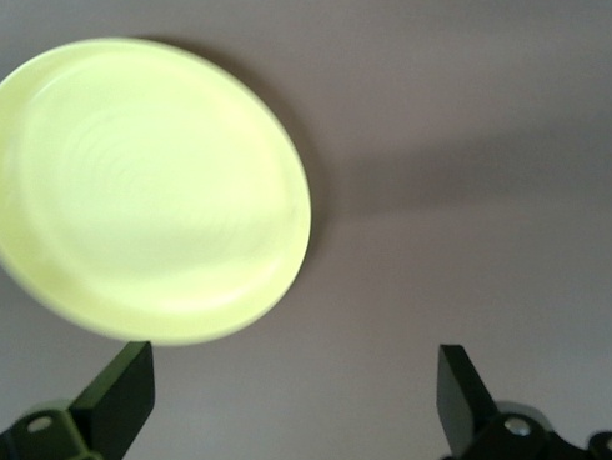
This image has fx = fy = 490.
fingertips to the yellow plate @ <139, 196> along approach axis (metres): 0.120
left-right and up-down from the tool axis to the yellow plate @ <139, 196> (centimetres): left: 10.0; up: 3.7
